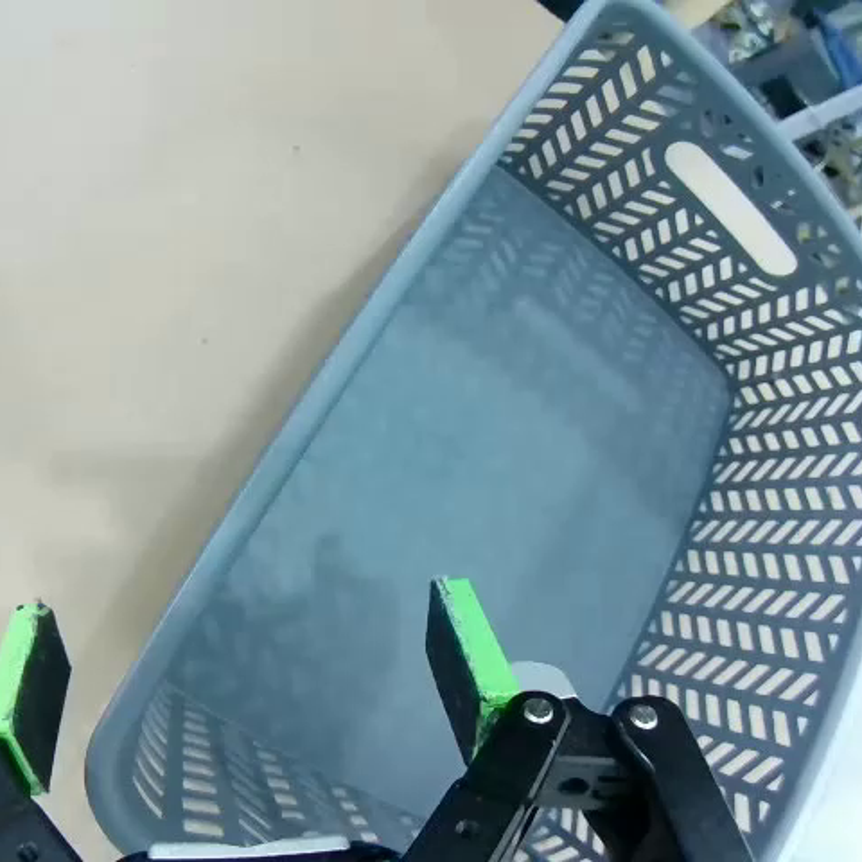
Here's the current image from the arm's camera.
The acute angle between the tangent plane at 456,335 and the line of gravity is 90 deg.
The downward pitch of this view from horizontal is 64 deg.
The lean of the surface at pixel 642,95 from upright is 3 deg.
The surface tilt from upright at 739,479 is 1 deg.
